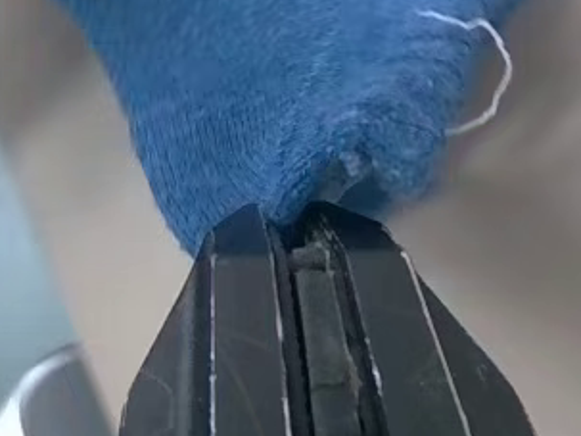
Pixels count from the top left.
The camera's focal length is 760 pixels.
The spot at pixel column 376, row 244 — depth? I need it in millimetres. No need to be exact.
Roughly 78 millimeters
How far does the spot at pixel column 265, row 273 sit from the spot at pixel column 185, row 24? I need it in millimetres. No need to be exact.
Roughly 96 millimeters
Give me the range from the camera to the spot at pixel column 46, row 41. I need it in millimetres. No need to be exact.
Roughly 218 millimeters
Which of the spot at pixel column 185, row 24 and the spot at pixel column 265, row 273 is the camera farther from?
The spot at pixel column 185, row 24
